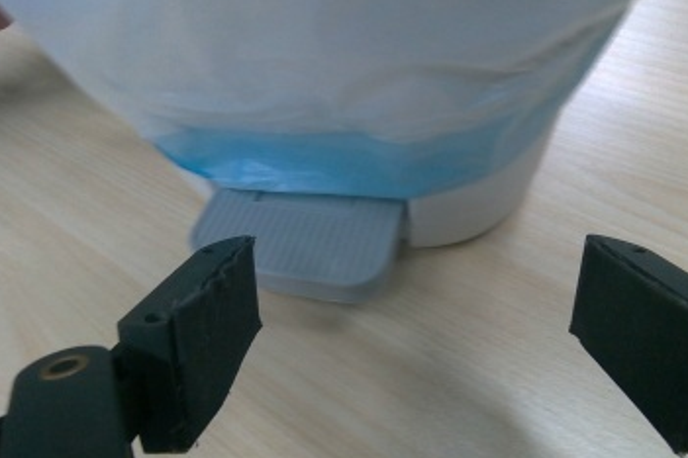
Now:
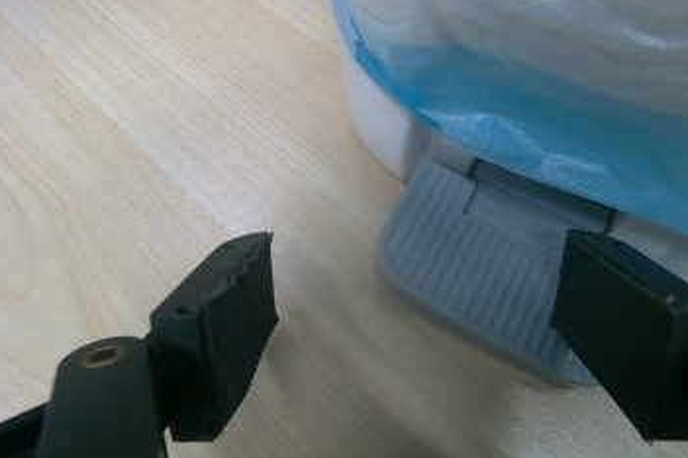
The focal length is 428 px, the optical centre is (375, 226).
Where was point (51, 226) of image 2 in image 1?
[1, 294]
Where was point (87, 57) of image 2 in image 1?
[20, 172]
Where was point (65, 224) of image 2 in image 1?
[10, 291]
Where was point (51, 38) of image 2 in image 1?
out of view
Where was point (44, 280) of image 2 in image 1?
out of view
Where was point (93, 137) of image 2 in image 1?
[27, 228]
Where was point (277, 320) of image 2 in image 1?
on the gripper
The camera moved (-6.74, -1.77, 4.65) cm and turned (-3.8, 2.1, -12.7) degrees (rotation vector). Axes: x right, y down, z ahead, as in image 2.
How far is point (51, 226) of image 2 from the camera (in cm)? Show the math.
In image 1: (1, 294)
Lens distortion: small
With the camera's turn undone = (1, 294) rotated by (3.8, -2.1, 12.7) degrees = (-30, 179)
Disparity in x = -30 - 51 = -81 px
Pixels from centre = -30 - 375 = -405 px
Depth = (focal length * move right - pixels from centre * move ahead) / disparity = (428 * (-6.74) - (-405) * 4.65) / (-81) = (-2884.72 - (-1883.25)) / (-81) = -1001.47 / (-81) = 12.4 cm
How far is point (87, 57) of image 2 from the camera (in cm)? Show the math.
In image 1: (20, 172)
Lens distortion: small
With the camera's turn undone = (20, 172) rotated by (3.8, -2.1, 12.7) degrees = (11, 58)
Disparity in x = 11 - 87 = -76 px
Pixels from centre = 11 - 375 = -364 px
Depth = (focal length * move right - pixels from centre * move ahead) / disparity = (428 * (-6.74) - (-364) * 4.65) / (-76) = (-2884.72 - (-1692.6)) / (-76) = -1192.12 / (-76) = 15.7 cm
